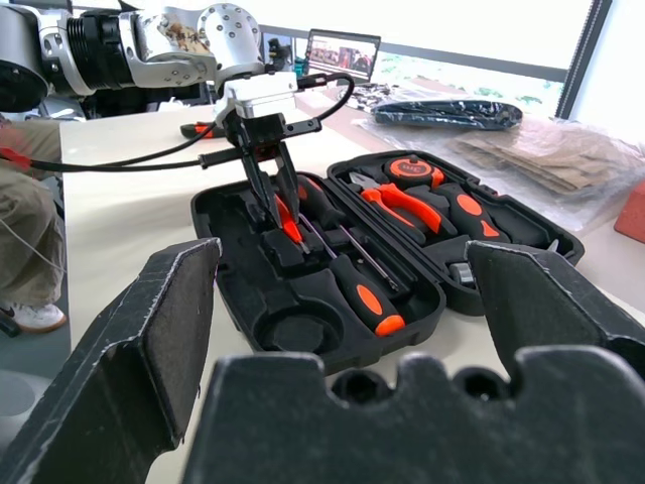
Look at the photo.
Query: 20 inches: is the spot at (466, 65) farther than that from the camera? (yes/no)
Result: Yes.
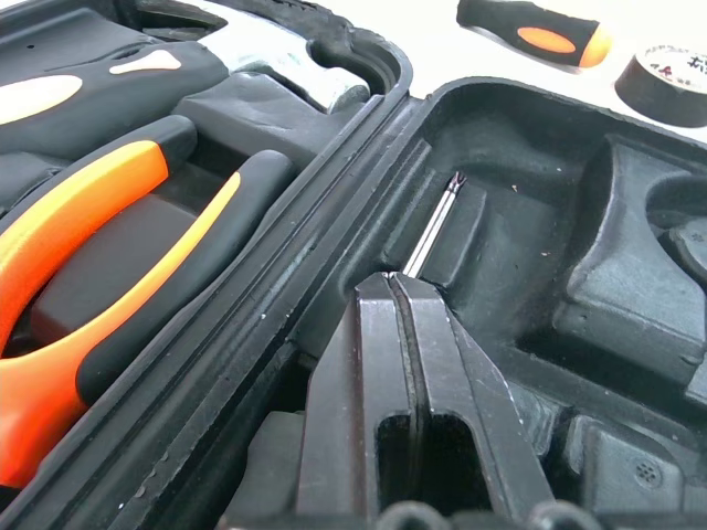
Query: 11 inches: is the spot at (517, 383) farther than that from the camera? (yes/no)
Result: No.
